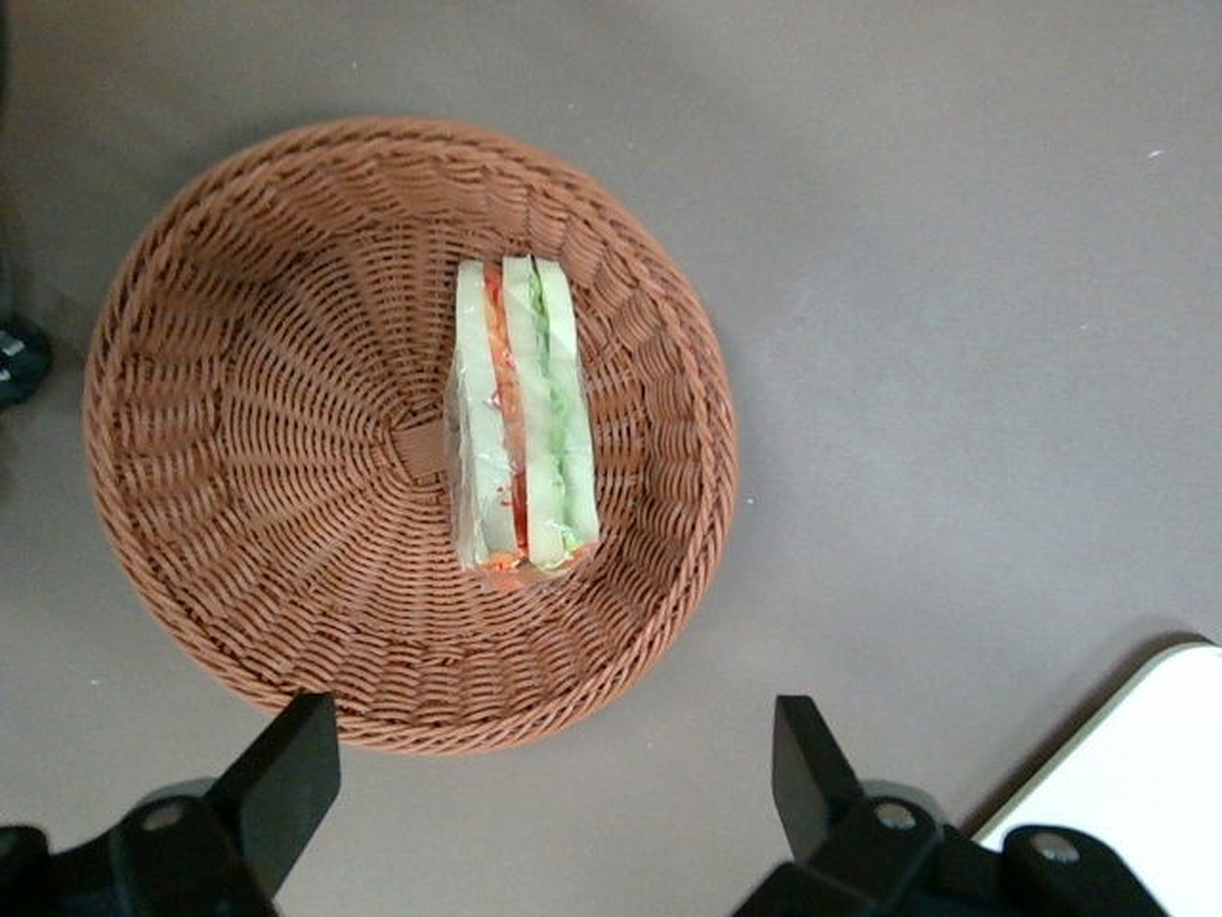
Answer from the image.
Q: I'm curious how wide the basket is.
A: 291 mm
